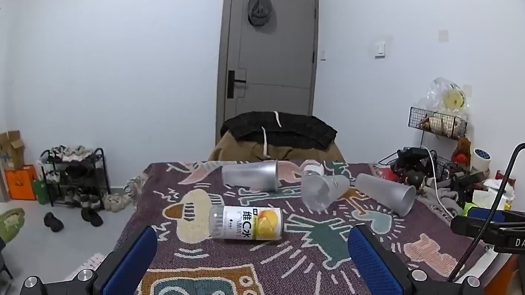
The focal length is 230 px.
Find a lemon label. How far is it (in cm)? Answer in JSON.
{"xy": [243, 223], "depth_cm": 38.8}
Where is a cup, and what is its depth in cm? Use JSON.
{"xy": [398, 196], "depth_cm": 48.7}
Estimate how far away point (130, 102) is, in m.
1.681
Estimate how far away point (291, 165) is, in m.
0.750
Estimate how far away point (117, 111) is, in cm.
166.9
